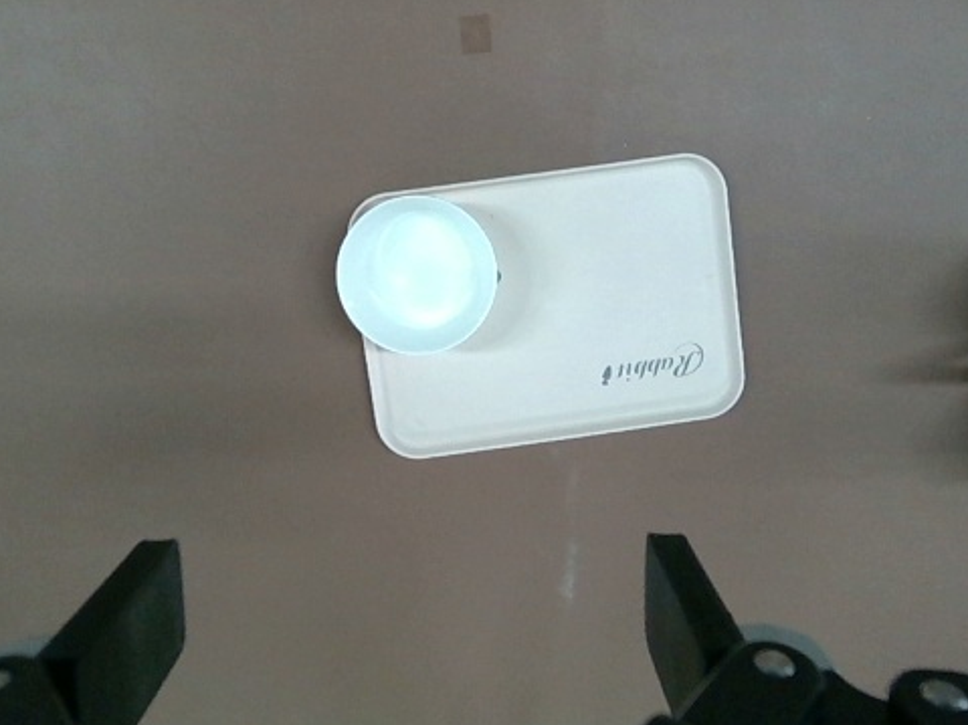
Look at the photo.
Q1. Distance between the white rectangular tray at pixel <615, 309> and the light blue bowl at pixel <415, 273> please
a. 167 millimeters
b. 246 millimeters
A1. a

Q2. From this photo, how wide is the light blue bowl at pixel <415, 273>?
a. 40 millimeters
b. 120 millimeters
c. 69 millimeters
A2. b

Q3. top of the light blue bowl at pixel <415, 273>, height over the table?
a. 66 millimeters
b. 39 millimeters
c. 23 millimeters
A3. b

